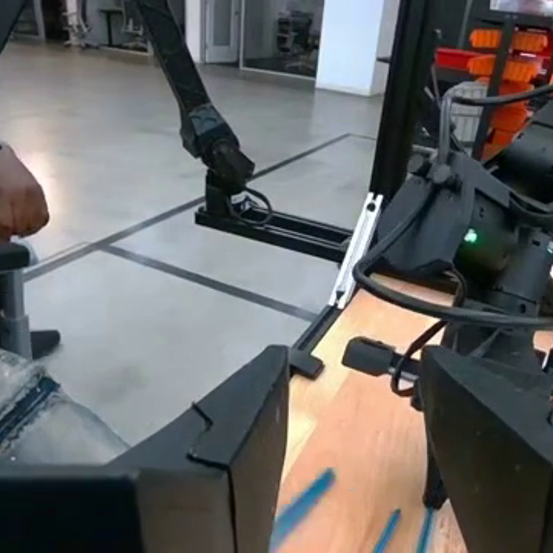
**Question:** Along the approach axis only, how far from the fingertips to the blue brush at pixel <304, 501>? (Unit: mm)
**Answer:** About 174 millimetres.

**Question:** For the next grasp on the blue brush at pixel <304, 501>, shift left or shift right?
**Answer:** I'm going with left.

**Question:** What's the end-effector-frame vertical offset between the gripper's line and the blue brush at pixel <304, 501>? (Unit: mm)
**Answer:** Target offset 211 millimetres down.

